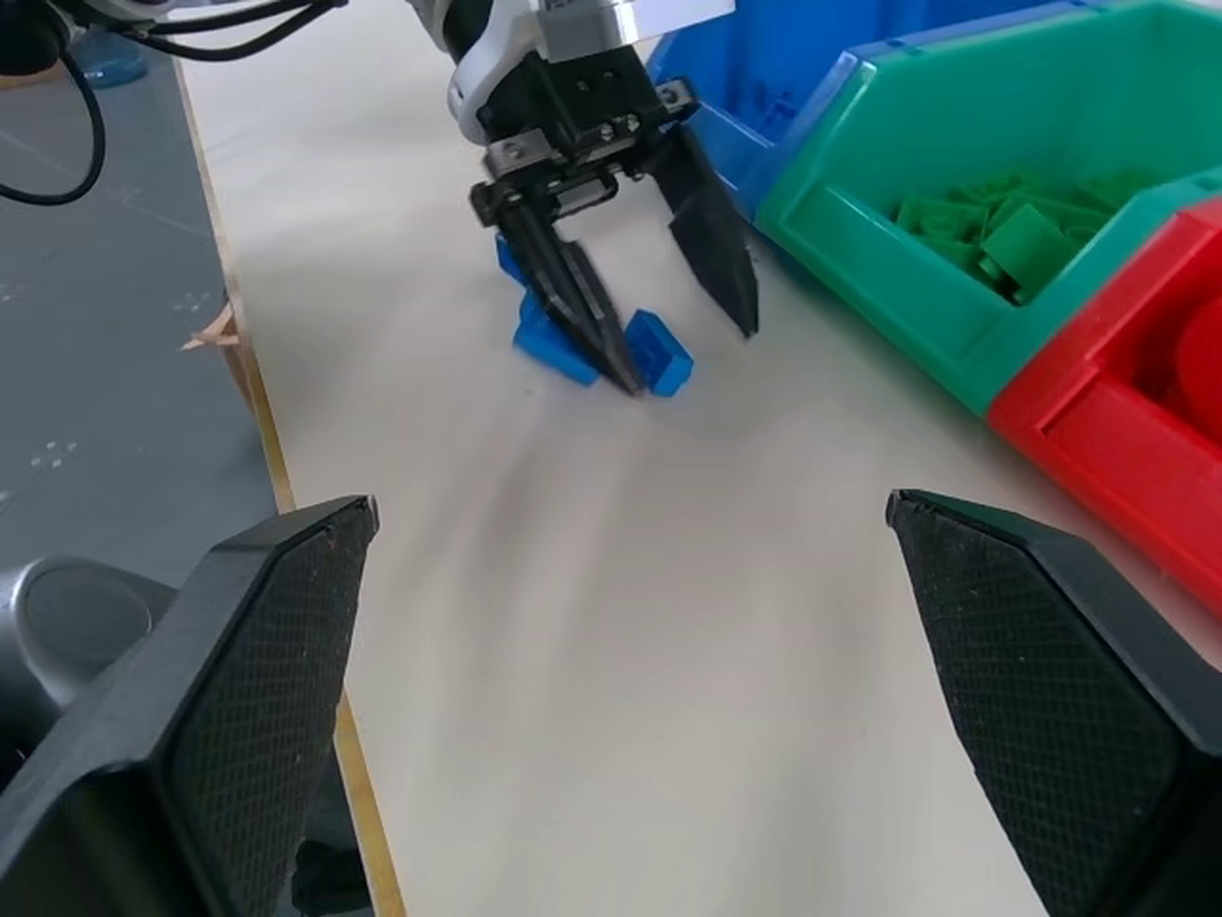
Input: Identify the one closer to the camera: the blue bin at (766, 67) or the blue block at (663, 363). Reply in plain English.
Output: In the comparison between the blue bin at (766, 67) and the blue block at (663, 363), the closer to the camera is the blue block.
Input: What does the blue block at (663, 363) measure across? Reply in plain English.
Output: For the blue block at (663, 363), the width is 15 mm.
